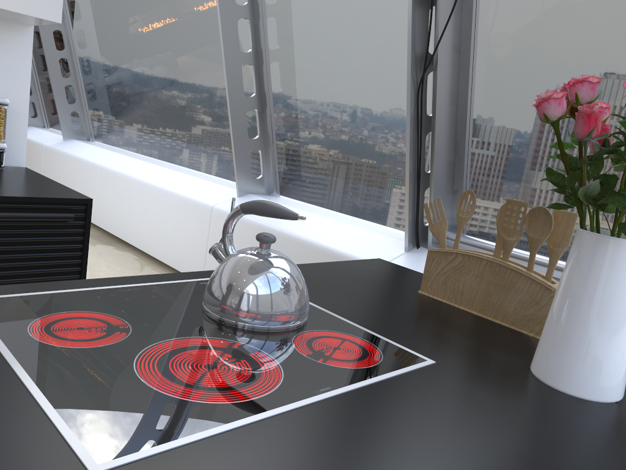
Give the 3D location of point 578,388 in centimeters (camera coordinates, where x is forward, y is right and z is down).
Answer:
(95, 46, 27)

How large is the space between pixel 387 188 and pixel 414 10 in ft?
3.61

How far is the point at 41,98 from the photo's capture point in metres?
7.44

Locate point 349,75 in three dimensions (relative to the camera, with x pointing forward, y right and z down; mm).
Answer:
(3235, 221, -950)

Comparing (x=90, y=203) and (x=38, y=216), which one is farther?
(x=90, y=203)

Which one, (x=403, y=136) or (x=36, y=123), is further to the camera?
(x=36, y=123)

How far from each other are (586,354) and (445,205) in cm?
199

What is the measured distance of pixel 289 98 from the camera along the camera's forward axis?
12.1 ft

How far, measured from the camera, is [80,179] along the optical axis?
18.0 ft

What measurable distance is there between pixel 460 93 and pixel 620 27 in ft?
2.46

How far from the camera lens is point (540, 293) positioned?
1.25 meters

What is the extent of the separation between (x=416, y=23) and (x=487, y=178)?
842 mm

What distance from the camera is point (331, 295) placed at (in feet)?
4.36

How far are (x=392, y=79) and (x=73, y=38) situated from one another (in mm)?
4560

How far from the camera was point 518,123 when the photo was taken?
2.55 metres

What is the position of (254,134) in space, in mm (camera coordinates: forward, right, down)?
(4102, -442, -761)

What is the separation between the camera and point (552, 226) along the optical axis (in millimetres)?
1239

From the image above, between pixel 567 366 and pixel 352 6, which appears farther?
pixel 352 6

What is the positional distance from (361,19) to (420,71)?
0.67m

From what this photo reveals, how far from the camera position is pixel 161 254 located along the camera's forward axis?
4.34 metres

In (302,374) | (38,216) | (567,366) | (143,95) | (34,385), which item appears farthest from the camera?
(143,95)

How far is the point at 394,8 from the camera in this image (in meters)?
2.88

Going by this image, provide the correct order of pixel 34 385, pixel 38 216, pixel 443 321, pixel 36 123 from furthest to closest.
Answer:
pixel 36 123 > pixel 38 216 > pixel 443 321 > pixel 34 385
